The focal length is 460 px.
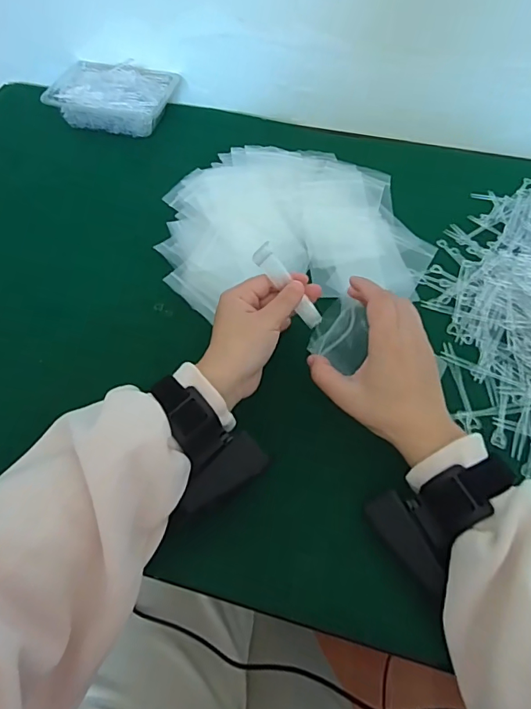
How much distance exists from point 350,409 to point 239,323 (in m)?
0.112

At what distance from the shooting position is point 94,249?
30.16 inches

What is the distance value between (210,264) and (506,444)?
0.322 m

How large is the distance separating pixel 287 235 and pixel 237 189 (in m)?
0.085

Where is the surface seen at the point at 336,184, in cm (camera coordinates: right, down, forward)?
(8.8, -21.7, 56.5)

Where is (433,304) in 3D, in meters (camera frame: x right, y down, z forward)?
(0.177, -0.060, 0.515)

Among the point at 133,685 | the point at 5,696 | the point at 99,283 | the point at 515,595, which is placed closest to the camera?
the point at 5,696

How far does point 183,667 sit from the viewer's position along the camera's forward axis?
497 millimetres

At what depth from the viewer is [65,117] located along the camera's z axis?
600 millimetres

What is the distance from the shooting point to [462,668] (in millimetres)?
353

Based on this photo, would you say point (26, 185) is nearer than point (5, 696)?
No

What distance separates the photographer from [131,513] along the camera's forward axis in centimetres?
33.0

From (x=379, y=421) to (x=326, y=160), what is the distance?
37.5 cm

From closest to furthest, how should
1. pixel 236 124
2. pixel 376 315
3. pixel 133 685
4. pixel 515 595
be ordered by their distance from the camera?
pixel 515 595 < pixel 376 315 < pixel 133 685 < pixel 236 124

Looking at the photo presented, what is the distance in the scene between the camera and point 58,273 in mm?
738

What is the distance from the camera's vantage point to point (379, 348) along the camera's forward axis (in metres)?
0.382

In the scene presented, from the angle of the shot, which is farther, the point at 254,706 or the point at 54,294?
the point at 54,294

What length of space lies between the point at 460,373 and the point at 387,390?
0.134 meters

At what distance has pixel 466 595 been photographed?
351mm

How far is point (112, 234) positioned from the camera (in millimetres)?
778

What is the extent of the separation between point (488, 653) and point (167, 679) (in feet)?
0.977

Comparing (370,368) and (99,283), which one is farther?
(99,283)

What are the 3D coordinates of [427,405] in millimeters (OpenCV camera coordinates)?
(120, 32, 377)
